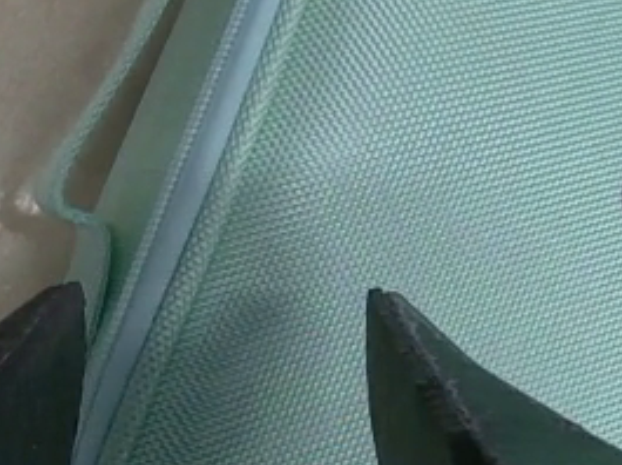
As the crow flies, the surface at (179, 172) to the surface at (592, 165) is 8.7 centimetres.
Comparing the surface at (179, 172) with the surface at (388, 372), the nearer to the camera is the surface at (388, 372).
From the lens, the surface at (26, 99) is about 24.2 centimetres away.
